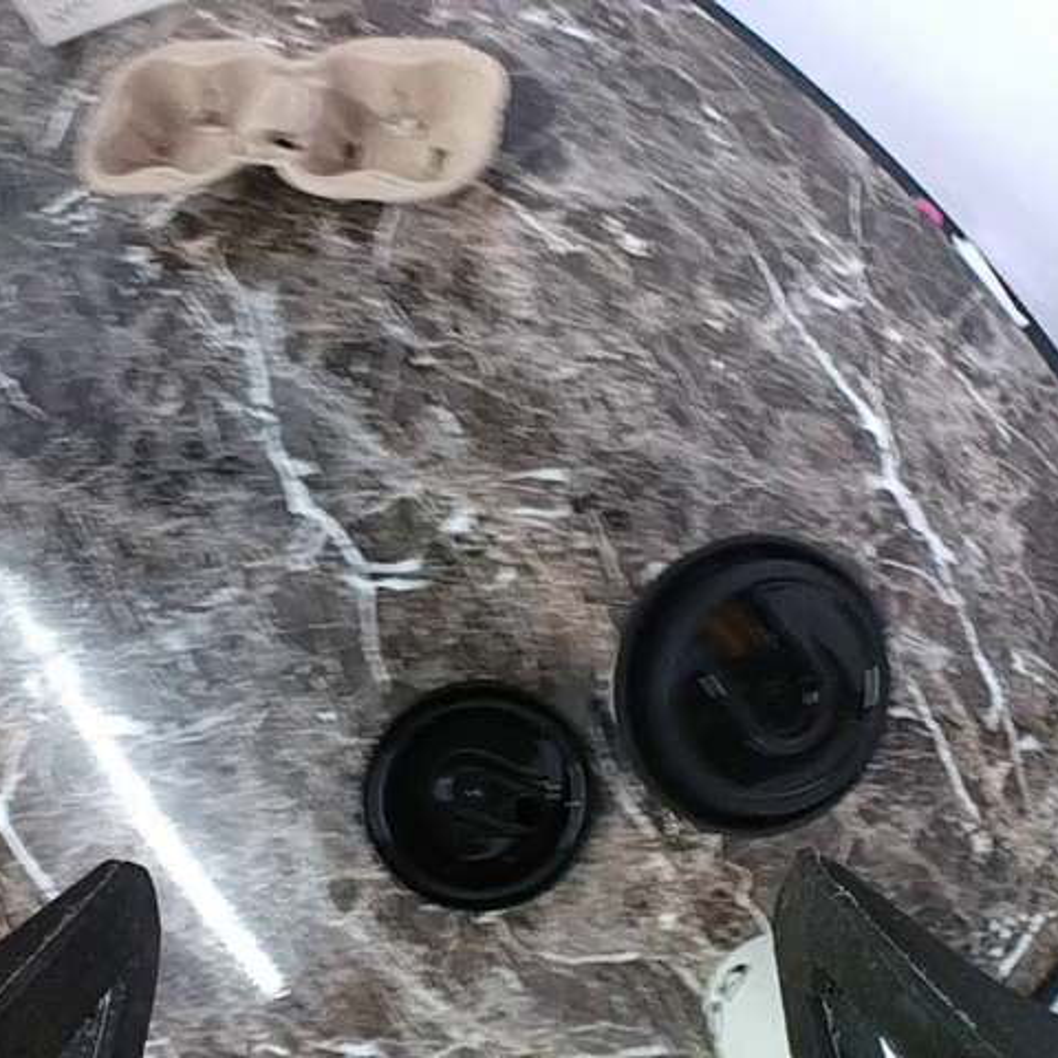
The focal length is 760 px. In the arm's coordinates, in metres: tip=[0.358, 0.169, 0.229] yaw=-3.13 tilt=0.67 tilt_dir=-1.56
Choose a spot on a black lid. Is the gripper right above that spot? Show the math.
Black lid: at (477, 794)
Going straight down, the gripper lands at: (468, 775)
Offset right in the image ≈ 0.004 m
Offset up in the image ≈ -0.008 m
Image right, in the arm's axes = (cos(yaw), sin(yaw)) = (cos(-3.13), sin(-3.13)) = (-1.000, -0.012)
Image up, in the arm's axes = (-sin(yaw), cos(yaw)) = (0.012, -1.000)
Move = offset right × image right + offset up × image up = 0.004 × (-1.000, -0.012) + (-0.008) × (0.012, -1.000) = (-0.004, 0.008) m
Target = tip + move = (0.358, 0.169) + (-0.004, 0.008) = (0.354, 0.177) m
Length of the move = √((-0.004)² + 0.008²) = 0.009 m
Lined up (within 0.02 m)? 0.009 < 0.02, so yes
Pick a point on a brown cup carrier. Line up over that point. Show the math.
Brown cup carrier: at (380, 120)
Going straight down, the gripper lands at: (468, 775)
Offset right in the image ≈ -0.045 m
Offset up in the image ≈ 0.324 m
Image right, in the arm's axes = (cos(yaw), sin(yaw)) = (cos(-3.13), sin(-3.13)) = (-1.000, -0.012)
Image up, in the arm's axes = (-sin(yaw), cos(yaw)) = (0.012, -1.000)
Move = offset right × image right + offset up × image up = -0.045 × (-1.000, -0.012) + 0.324 × (0.012, -1.000) = (0.049, -0.323) m
Target = tip + move = (0.358, 0.169) + (0.049, -0.323) = (0.407, -0.154) m
Length of the move = √(0.049² + (-0.323)²) = 0.327 m
Lined up to begin with (within 0.02 m)? 0.327 ≥ 0.02, so no
